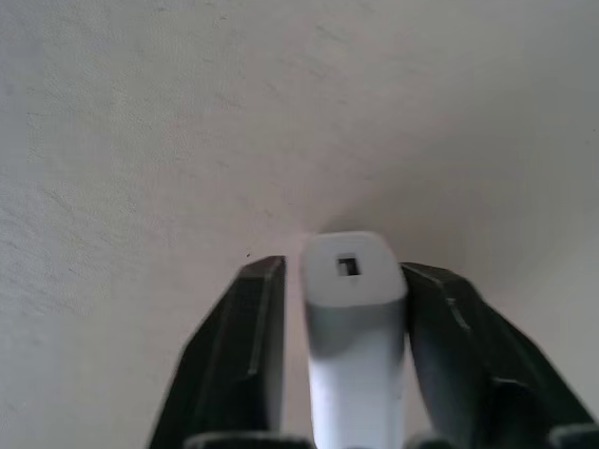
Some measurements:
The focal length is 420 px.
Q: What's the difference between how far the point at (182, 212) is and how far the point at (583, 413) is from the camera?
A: 5.3 centimeters.
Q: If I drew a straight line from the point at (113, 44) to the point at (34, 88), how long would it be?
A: 2.2 centimeters.
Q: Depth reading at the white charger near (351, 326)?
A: 8.6 centimeters.
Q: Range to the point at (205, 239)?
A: 11.8 centimeters.
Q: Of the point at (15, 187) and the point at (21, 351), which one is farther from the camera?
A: The point at (21, 351).
